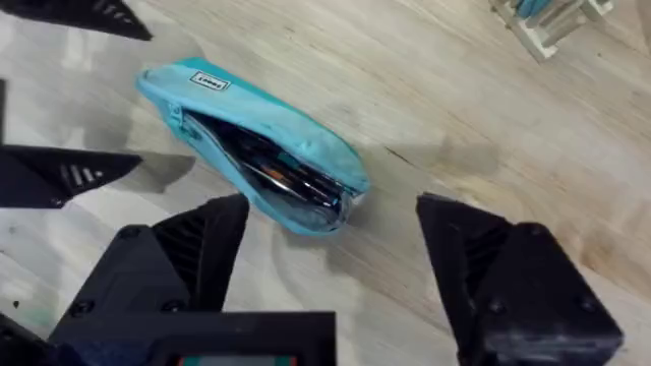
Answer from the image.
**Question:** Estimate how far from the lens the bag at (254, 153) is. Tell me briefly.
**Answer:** About 35.8 cm from the camera.

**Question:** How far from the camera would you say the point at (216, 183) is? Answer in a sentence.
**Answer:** That's 40.2 cm.

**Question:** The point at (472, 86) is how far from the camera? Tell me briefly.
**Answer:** 38.6 cm from the camera.

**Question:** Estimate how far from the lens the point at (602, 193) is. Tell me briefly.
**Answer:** Approximately 38.1 cm.

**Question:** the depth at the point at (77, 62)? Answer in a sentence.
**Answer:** It's roughly 40.7 cm from the lens.

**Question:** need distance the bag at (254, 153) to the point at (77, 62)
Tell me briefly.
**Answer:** Best guess: 23.4 cm.

